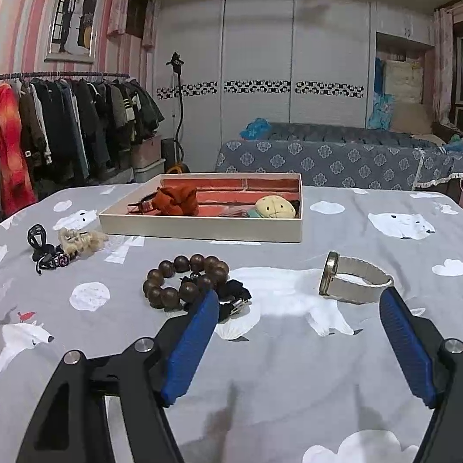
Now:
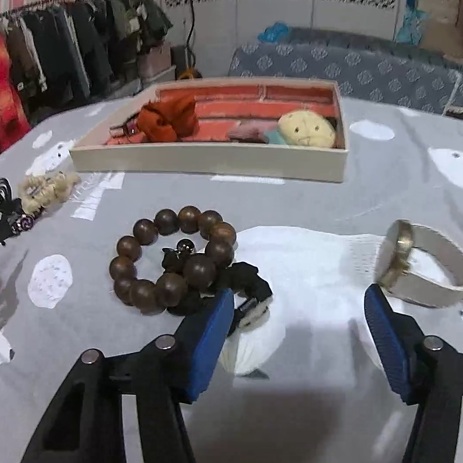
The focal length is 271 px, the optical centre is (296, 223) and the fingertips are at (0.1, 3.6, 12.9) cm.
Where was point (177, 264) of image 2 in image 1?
[192, 281]
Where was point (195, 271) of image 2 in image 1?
[205, 281]
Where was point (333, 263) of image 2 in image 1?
[292, 284]
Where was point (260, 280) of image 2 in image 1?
[244, 289]
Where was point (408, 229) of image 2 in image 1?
[334, 255]
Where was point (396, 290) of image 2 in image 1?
[329, 291]
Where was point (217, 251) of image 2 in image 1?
[217, 273]
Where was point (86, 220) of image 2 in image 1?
[117, 263]
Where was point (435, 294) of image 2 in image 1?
[356, 290]
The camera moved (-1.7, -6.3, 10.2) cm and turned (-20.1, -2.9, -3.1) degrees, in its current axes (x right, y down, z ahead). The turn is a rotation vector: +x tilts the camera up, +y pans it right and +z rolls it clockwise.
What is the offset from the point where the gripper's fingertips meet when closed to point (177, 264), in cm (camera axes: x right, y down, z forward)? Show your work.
Match in image 1: (192, 281)
Lens distortion: large, but it mostly cancels out here
With the camera's turn undone = (192, 281) rotated by (20.1, 2.9, 3.1) degrees = (208, 179)
Parallax in y = 179 − 264 = -85 px
Pixels from centre = 179 − 223 = -44 px
Depth = (focal length × move down − pixels from centre × move ahead) ÷ parallax = (271 × (-6.3) − (-44) × 10.2) ÷ (-85) = (-1707.3 − (-448.8)) ÷ (-85) = -1258.5 ÷ (-85) = 14.8 cm
Right of the camera ≈ -7.0 cm
Down from the camera ≈ 2.5 cm
Offset = (right, down, depth) − fingertips = (-7.0, 2.5, 14.8) − (0.1, 3.6, 12.9) = (-7.1, -1.1, 1.9) cm
Would the fingertips close on that exact spot? no
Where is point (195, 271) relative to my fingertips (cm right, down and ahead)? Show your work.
Match in image 1: (205, 281)
Lens distortion: small
With the camera's turn undone = (205, 281) rotated by (20.1, 2.9, 3.1) degrees = (221, 180)
Parallax in y = 180 − 271 = -91 px
Pixels from centre = 180 − 223 = -43 px
Depth = (focal length × move down − pixels from centre × move ahead) ÷ parallax = (271 × (-6.3) − (-43) × 10.2) ÷ (-91) = (-1707.3 − (-438.6)) ÷ (-91) = -1268.7 ÷ (-91) = 13.9 cm
Right of the camera ≈ -5.5 cm
Down from the camera ≈ 2.6 cm
Offset = (right, down, depth) − fingertips = (-5.5, 2.6, 13.9) − (0.1, 3.6, 12.9) = (-5.6, -1.0, 1.0) cm
Would the fingertips close on that exact spot? no
